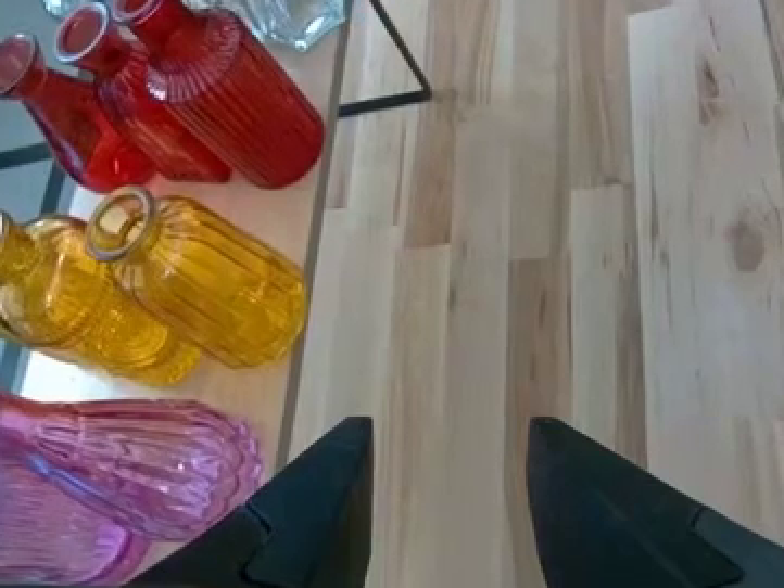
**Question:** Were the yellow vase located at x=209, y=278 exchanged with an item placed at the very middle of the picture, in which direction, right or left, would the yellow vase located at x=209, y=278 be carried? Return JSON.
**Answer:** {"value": "right"}

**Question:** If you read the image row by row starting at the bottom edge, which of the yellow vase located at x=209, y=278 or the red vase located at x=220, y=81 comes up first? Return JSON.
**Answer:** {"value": "the yellow vase"}

